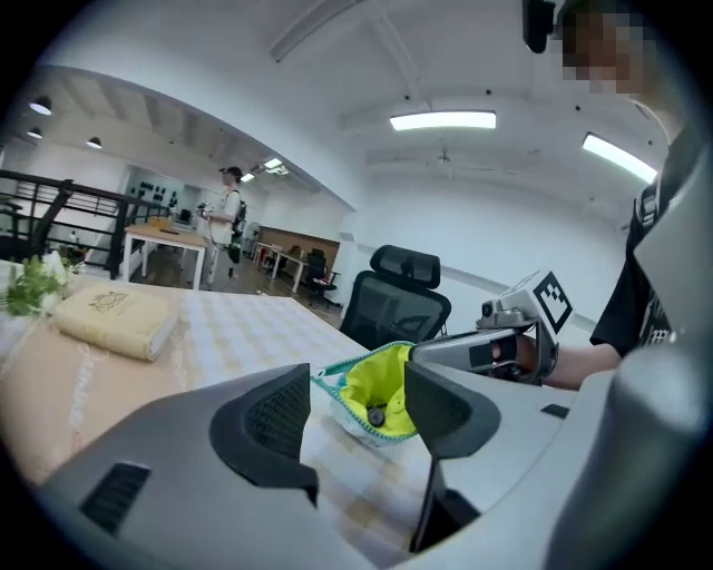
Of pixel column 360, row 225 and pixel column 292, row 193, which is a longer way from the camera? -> Pixel column 292, row 193
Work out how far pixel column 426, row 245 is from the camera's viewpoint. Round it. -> 276 cm
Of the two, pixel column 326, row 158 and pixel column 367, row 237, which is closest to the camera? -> Pixel column 326, row 158
